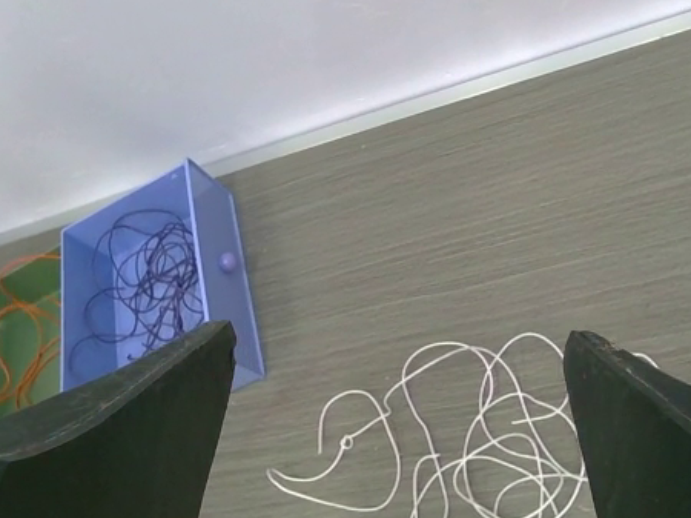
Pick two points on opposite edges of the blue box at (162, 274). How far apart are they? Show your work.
True size ≈ 19.2 cm
Edge pixels: (62, 275), (247, 274)
Apparent size = √((247 − 62)² + (275 − 274)²) = 185 px
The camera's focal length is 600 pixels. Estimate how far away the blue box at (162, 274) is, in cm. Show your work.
Distance = focal length × true size / apparent size = 600 × 19.2 / 185 = 62.3 cm
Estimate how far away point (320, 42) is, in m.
0.57
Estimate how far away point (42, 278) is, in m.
0.68
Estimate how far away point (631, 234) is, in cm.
47.3
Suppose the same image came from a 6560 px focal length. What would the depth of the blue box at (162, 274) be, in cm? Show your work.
Distance = focal length × true size / apparent size = 6560 × 19.2 / 185 = 680.8 cm
